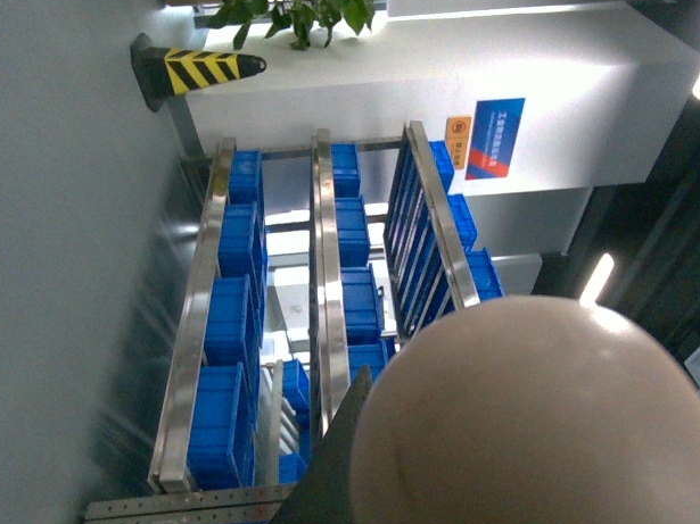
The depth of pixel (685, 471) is six centimetres.
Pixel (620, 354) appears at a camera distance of seven centimetres.
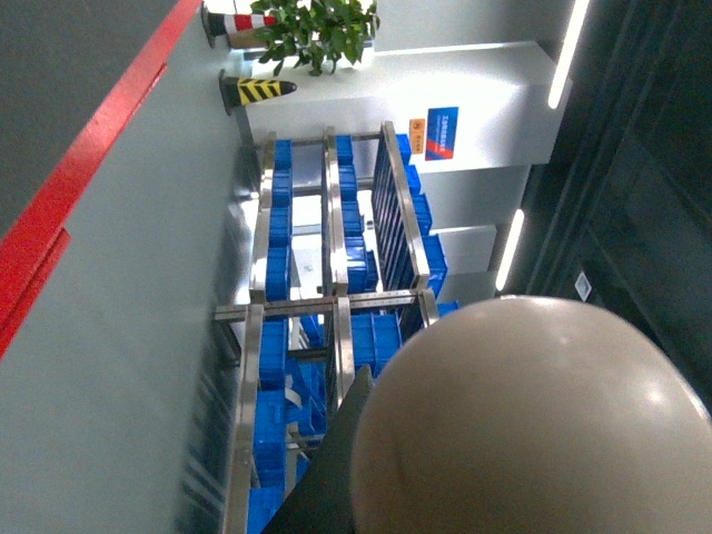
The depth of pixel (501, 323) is eight centimetres.
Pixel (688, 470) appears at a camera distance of six centimetres.
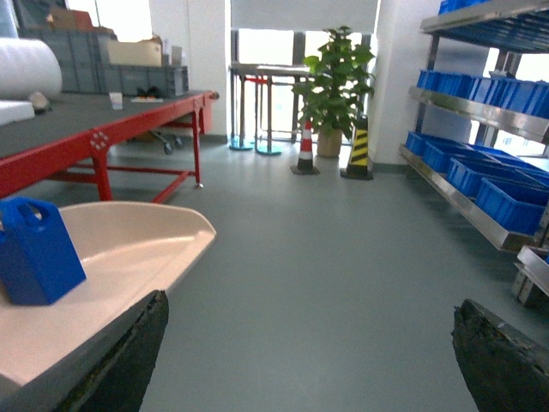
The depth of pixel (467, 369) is ten centimetres.
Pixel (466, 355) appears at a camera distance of nine centimetres.
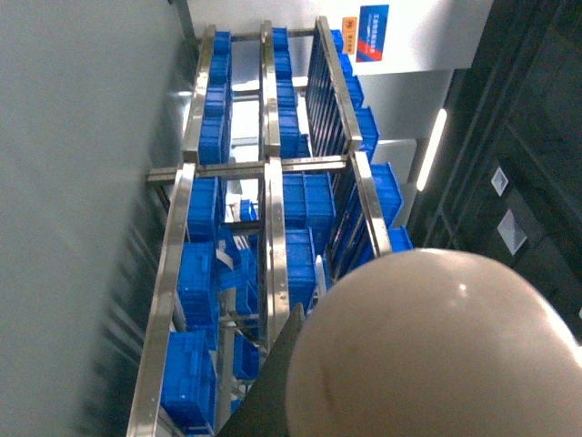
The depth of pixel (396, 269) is eight centimetres.
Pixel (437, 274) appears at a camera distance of eight centimetres.
